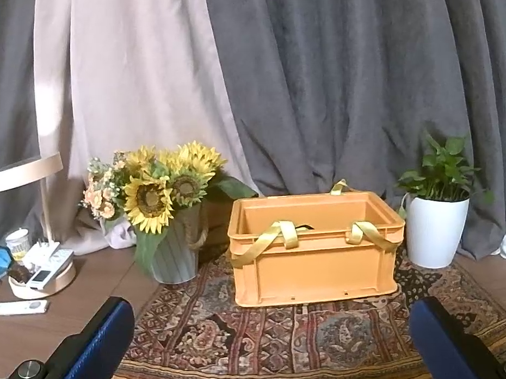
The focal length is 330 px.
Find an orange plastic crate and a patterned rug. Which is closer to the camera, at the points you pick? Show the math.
Orange plastic crate: at (313, 264), depth ~ 55.1 cm
Patterned rug: at (276, 378), depth ~ 41.3 cm
Comparison: 41.3 < 55.1
Closer to the camera: patterned rug
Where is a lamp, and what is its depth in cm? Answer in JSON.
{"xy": [27, 174], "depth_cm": 52.8}
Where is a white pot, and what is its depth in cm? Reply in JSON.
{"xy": [435, 229], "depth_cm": 61.4}
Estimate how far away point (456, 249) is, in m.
0.698
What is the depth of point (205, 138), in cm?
72.2
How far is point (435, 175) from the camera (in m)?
0.610
